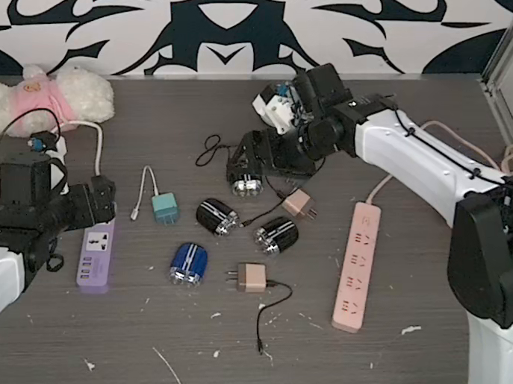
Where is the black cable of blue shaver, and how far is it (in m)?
(271, 282), 0.917 m
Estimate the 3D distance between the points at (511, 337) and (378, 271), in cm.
35.9
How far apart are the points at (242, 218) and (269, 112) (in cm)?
21.6
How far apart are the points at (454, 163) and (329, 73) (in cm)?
23.9
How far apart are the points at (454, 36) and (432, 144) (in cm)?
66.8
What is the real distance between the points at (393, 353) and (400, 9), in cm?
65.8
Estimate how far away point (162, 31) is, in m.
1.176
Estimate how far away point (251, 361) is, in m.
0.854
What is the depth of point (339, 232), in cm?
98.6
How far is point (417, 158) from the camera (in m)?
0.618
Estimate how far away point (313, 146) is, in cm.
80.5
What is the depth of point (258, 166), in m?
0.840
